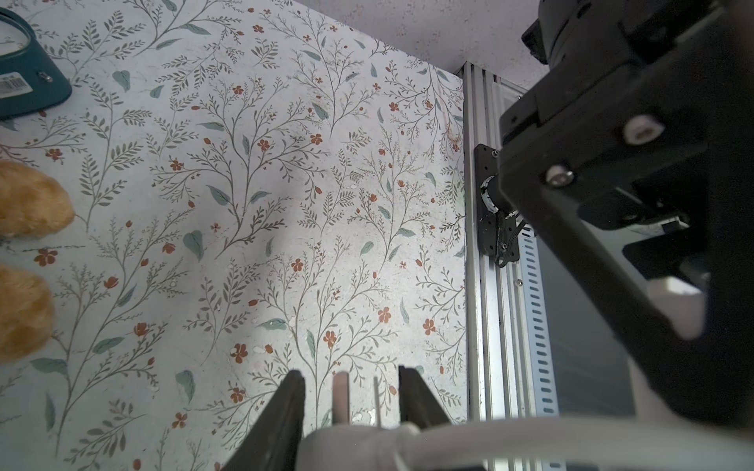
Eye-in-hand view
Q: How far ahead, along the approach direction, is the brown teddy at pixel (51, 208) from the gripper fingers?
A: To be level with the brown teddy at pixel (51, 208), the gripper must still advance 16.0 cm.
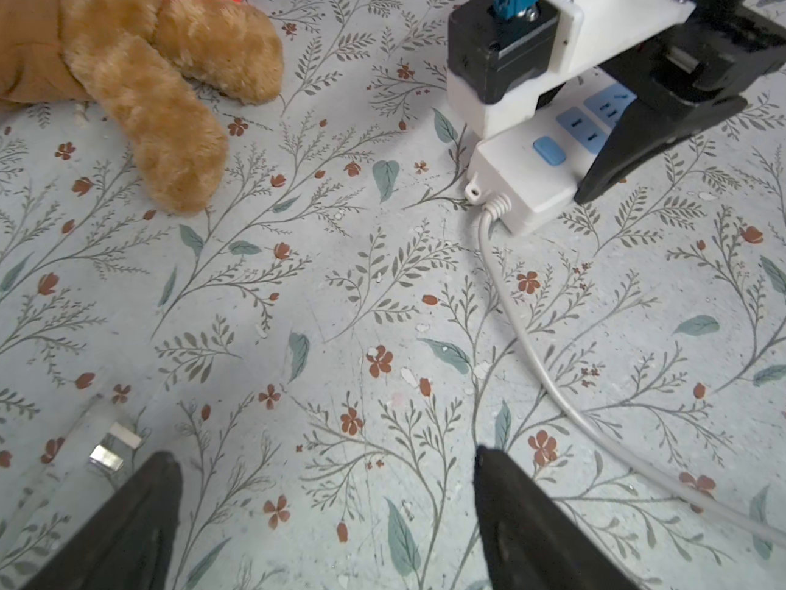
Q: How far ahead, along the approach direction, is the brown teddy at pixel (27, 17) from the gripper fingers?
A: To be level with the brown teddy at pixel (27, 17), the gripper must still advance 21.9 cm.
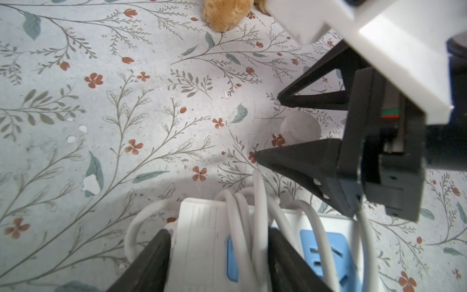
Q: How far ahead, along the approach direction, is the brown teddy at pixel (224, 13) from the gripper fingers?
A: To be level with the brown teddy at pixel (224, 13), the gripper must still advance 20.0 cm.
